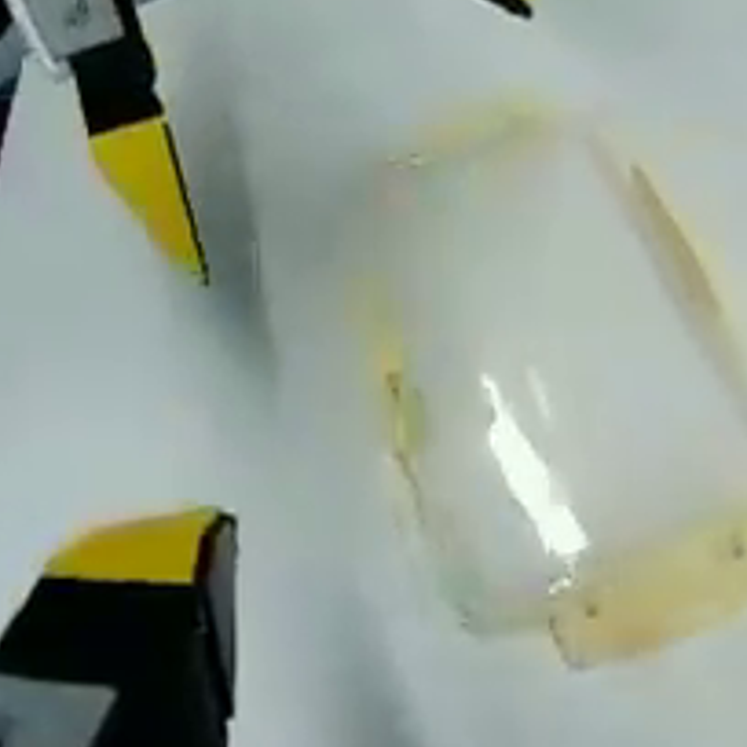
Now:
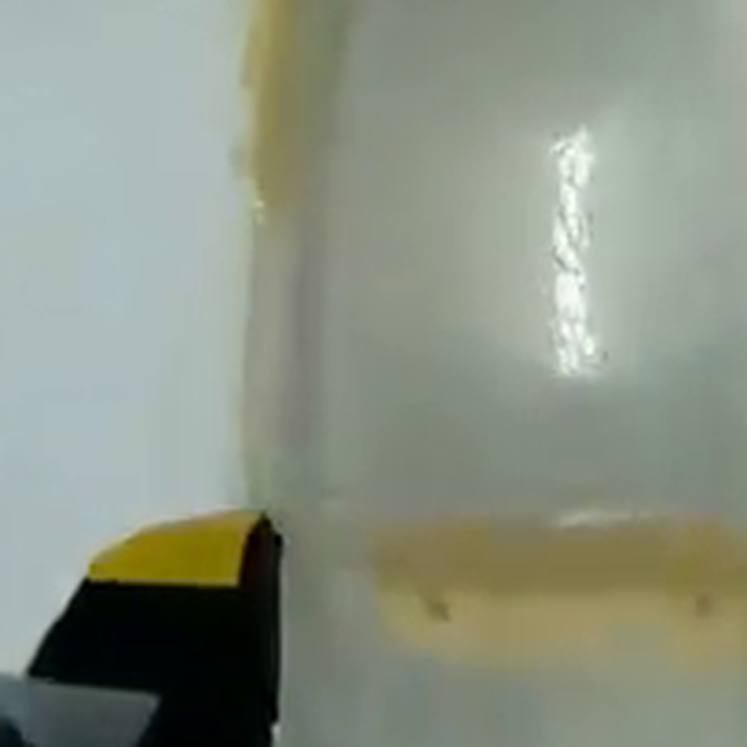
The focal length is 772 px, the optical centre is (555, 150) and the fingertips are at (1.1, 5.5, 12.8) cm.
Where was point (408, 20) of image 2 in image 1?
[437, 347]
